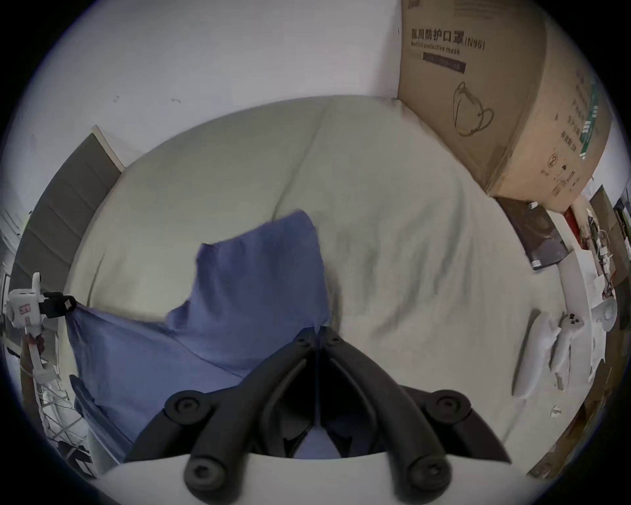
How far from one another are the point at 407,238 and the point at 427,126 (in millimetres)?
423

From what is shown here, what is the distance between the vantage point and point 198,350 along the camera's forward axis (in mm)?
173

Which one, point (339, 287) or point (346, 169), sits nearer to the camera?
point (339, 287)

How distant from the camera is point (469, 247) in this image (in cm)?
19.9

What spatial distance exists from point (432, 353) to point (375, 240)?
0.14m

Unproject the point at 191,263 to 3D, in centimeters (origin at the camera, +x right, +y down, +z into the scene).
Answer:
(-17.6, 1.5, 22.9)

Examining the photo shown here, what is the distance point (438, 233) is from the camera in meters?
0.21

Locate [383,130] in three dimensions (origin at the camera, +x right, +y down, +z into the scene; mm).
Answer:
(158, -285, 358)

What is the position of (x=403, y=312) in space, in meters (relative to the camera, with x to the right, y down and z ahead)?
(0.091, 0.061, 0.173)

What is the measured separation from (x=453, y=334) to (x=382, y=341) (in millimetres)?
84

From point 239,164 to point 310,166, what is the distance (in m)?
0.15

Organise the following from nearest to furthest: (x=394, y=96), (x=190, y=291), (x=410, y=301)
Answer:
(x=410, y=301) → (x=190, y=291) → (x=394, y=96)

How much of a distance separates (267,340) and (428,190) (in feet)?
1.00

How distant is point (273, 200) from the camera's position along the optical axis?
0.27 metres

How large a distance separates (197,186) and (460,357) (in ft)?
1.65

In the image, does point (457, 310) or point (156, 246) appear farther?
point (156, 246)

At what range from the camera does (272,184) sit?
0.28 metres

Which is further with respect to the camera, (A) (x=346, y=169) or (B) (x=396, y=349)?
(A) (x=346, y=169)

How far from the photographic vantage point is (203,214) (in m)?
0.27

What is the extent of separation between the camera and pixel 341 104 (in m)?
0.47

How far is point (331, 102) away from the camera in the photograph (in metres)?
0.48

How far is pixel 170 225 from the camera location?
0.904 feet

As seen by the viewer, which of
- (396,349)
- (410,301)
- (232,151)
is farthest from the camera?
(232,151)
